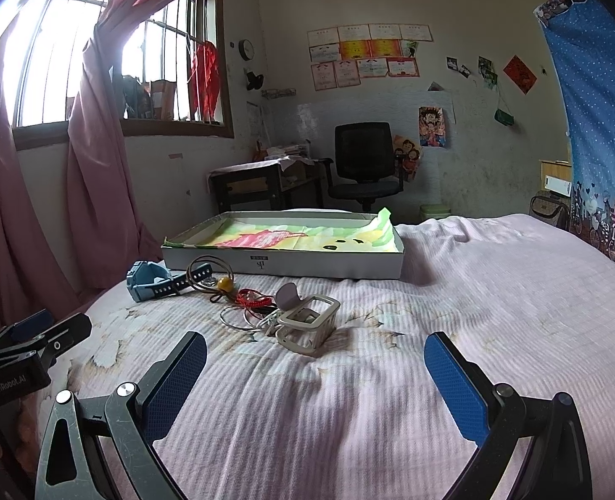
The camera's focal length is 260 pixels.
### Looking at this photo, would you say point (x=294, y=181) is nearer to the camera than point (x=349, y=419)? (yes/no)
no

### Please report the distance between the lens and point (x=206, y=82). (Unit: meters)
1.22

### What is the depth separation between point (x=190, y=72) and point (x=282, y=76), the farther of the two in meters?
0.87

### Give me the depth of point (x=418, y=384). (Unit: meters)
0.14

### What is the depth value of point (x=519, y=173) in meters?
1.75

